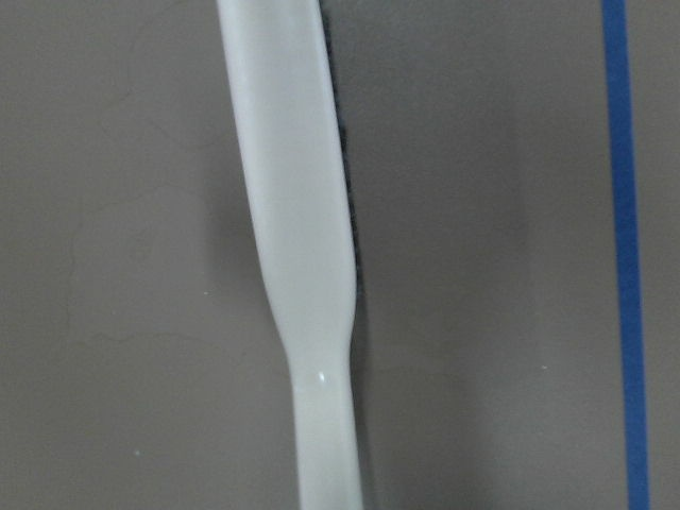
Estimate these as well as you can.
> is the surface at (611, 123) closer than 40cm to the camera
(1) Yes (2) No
1
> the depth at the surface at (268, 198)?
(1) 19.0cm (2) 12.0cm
1
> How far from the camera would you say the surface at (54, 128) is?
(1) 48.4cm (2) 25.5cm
2
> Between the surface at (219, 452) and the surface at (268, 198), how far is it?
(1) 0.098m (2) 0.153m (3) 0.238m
2
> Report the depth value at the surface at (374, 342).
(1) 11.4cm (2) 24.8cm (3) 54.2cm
2
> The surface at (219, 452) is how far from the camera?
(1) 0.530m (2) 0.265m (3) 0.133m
2
